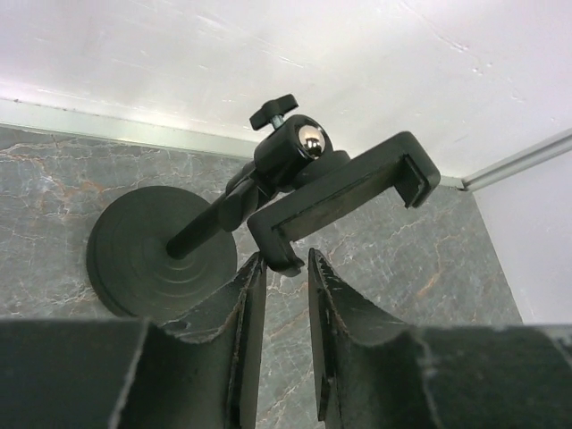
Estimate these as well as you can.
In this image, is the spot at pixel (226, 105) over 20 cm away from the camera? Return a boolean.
true
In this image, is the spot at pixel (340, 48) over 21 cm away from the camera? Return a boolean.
true
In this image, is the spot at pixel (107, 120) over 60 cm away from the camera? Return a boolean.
false
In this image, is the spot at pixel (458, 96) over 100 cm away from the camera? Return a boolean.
false
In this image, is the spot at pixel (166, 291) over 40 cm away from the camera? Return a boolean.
false
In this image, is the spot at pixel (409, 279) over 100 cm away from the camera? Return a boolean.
false
